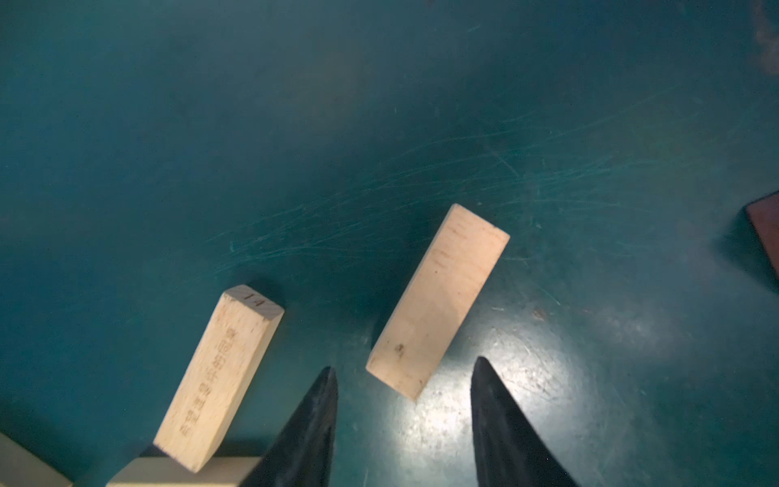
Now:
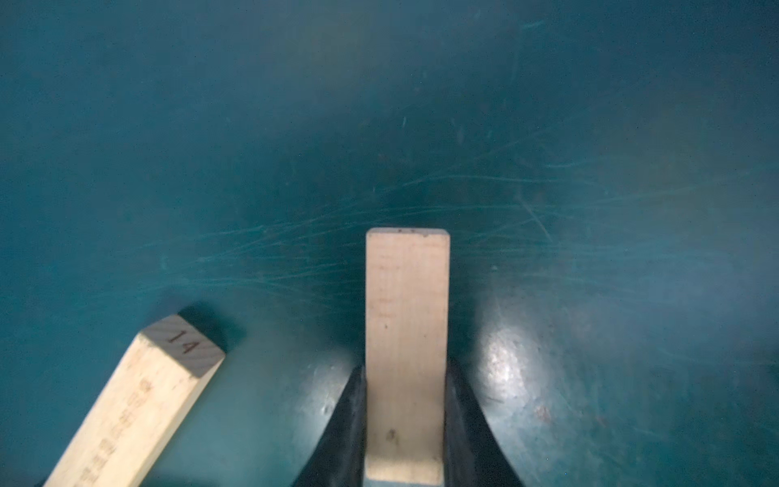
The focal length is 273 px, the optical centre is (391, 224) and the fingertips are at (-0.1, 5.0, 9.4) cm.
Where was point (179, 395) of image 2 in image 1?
[256, 335]
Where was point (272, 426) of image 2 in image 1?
[325, 361]
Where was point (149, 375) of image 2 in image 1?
[233, 323]
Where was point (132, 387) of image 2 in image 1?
[221, 336]
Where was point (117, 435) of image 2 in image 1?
[212, 378]
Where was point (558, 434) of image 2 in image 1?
[554, 327]
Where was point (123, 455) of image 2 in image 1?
[217, 393]
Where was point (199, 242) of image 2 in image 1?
[256, 226]
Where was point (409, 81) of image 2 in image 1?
[395, 82]
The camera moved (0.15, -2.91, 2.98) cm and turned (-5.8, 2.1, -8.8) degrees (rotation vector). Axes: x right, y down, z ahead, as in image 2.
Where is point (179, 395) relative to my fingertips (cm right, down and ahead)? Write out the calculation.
Match in image 1: (256, 335)
Lens distortion: small
Without the rotation = (256, 335) rotated by (5.8, -2.1, 8.8) degrees = (235, 284)
Parallax in y = 284 - 395 = -111 px
Pixels from centre = 284 - 224 = 60 px
Depth = (focal length × move down - pixels from centre × move ahead) / parallax = (273 × (-2.91) - 60 × 2.98) / (-111) = (-794.43 - 178.8) / (-111) = -973.23 / (-111) = 8.8 cm
Right of the camera ≈ -6.8 cm
Down from the camera ≈ 5.2 cm
From the fingertips = (right, down, depth) - fingertips = (-6.8, 5.2, 8.8) - (-0.1, 5.0, 9.4) = (-6.7, 0.2, -0.6) cm
Is that point where the fingertips would close? no
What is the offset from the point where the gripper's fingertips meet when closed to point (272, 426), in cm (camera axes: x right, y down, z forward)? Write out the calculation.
Match in image 1: (325, 361)
Lens distortion: small
Without the rotation = (325, 361) rotated by (5.8, -2.1, 8.8) degrees = (300, 317)
Parallax in y = 317 - 426 = -109 px
Pixels from centre = 317 - 224 = 93 px
Depth = (focal length × move down - pixels from centre × move ahead) / parallax = (273 × (-2.91) - 93 × 2.98) / (-109) = (-794.43 - 277.14) / (-109) = -1071.57 / (-109) = 9.8 cm
Right of the camera ≈ -4.3 cm
Down from the camera ≈ 6.8 cm
From the fingertips = (right, down, depth) - fingertips = (-4.3, 6.8, 9.8) - (-0.1, 5.0, 9.4) = (-4.2, 1.8, 0.4) cm
Is that point where the fingertips would close? maybe
